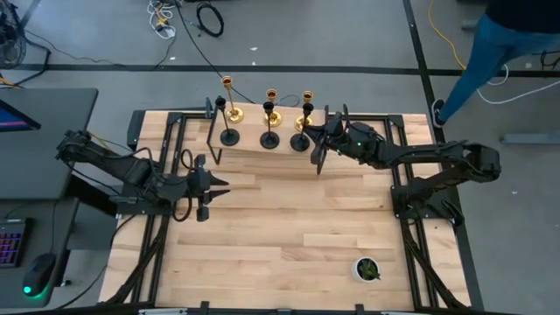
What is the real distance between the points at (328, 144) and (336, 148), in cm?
2.6
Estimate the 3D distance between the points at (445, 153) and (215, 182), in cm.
60.8
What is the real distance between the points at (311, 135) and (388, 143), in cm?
22.5
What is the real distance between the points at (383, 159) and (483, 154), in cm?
23.2
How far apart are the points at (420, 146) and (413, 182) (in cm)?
21.7
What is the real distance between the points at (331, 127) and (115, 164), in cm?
56.6
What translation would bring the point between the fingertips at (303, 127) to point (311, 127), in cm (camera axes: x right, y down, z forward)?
2.6, 0.2, -1.5
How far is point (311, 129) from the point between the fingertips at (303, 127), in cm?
3.1
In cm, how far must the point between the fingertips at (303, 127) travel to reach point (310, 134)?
3.6
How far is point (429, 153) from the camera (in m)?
0.714
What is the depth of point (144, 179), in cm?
68.3
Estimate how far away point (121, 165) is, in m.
0.680
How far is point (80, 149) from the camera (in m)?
0.696
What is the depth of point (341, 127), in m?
0.810
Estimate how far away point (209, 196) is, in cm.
75.4
